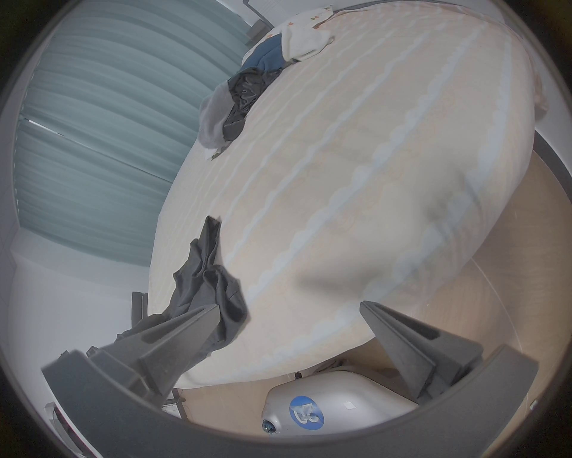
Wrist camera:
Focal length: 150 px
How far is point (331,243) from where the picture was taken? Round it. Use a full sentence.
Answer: From where the picture was taken, point (331,243) is about 13 cm away.
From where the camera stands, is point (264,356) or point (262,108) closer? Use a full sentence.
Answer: Between point (264,356) and point (262,108), the lens is nearest to point (264,356).
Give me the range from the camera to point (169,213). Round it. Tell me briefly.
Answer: The photo places point (169,213) at a depth of 78 cm.
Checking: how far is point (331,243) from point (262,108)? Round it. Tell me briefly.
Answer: Point (331,243) and point (262,108) are 37 cm apart.
